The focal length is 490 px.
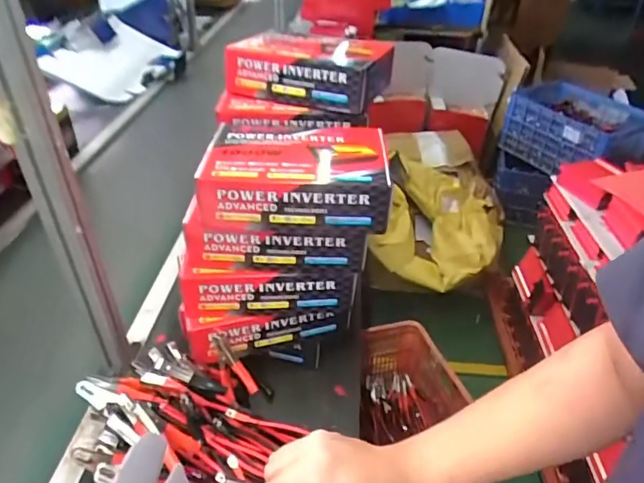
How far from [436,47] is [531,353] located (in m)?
1.780

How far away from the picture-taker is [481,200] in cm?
229.5

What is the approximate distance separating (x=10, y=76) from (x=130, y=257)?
138.2cm

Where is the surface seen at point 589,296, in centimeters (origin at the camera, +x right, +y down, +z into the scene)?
(68.8, 14.0, 126.3)

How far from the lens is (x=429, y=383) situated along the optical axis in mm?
1665

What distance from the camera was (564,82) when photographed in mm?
2371

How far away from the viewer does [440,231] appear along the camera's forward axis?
1.975 m

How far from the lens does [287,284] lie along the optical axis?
74.4 cm

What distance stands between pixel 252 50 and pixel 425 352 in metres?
1.128

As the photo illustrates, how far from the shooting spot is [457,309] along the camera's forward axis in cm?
203.9

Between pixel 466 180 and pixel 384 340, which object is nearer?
pixel 384 340

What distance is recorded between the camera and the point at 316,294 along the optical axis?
757 millimetres

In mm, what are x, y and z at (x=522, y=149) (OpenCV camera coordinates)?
(1012, -464, 2471)

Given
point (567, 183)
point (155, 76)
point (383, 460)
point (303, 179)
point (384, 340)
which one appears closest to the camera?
point (383, 460)

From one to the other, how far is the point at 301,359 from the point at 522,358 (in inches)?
42.28

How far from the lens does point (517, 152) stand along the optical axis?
2486mm

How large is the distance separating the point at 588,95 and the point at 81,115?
253.5 cm

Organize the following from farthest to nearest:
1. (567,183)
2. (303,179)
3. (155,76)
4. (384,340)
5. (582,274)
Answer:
(155,76) → (384,340) → (567,183) → (582,274) → (303,179)

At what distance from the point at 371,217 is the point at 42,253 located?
1.485 ft

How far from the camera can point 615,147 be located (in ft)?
6.713

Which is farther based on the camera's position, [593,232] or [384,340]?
[384,340]

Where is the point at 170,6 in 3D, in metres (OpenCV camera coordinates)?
(-0.779, -1.204, 2.508)

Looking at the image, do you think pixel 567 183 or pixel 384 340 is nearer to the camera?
pixel 567 183
